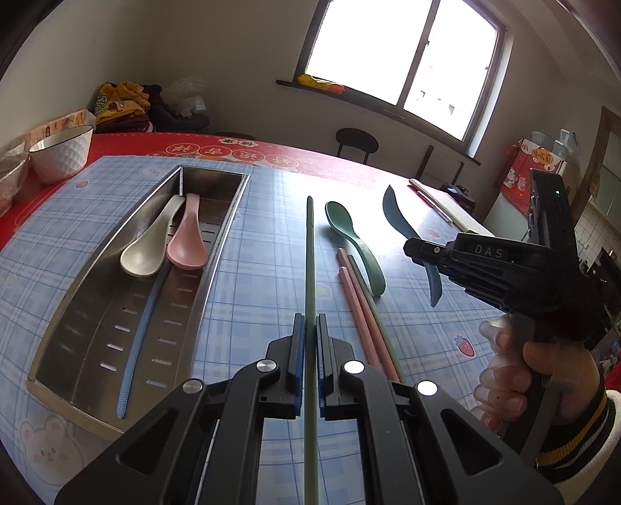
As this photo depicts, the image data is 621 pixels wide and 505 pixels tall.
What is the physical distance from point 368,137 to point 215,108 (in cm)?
83.5

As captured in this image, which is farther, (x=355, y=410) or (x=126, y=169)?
(x=126, y=169)

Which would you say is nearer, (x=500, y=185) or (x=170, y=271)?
(x=170, y=271)

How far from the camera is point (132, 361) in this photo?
0.361 feet

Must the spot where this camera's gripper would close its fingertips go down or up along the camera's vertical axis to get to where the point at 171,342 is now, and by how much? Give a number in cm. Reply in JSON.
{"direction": "down", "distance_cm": 2.1}

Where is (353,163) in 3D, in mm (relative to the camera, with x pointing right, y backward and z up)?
(124, -620, 264)

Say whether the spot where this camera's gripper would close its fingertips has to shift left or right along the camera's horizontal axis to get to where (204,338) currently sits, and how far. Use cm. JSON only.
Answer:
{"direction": "left", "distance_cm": 7.0}

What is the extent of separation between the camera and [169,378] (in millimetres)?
114

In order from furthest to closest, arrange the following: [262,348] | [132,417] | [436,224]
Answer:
1. [436,224]
2. [262,348]
3. [132,417]

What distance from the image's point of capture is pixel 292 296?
0.196m

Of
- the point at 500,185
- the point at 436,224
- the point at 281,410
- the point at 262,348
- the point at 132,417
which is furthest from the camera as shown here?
the point at 500,185

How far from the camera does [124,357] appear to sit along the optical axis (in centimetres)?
11.0

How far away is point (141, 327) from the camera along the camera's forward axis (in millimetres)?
129

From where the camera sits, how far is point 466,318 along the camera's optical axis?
0.233 meters

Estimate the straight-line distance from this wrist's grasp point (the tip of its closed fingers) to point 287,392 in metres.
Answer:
0.062

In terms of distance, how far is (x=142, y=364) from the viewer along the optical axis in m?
0.113

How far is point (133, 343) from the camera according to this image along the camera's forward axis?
0.390 ft

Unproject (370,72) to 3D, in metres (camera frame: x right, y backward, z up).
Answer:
(0.378, -1.091, 1.128)

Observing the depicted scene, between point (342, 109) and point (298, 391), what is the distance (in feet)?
4.482

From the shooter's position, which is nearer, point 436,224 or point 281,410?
point 281,410

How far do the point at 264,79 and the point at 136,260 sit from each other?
1221mm

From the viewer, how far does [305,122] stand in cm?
114.5

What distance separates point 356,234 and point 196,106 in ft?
3.213

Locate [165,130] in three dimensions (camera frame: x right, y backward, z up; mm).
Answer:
(-598, -764, 534)

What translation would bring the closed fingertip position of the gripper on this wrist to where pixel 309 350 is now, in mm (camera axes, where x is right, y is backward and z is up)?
(1, 25, -8)

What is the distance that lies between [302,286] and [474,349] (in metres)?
0.197

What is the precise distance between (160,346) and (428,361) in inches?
8.24
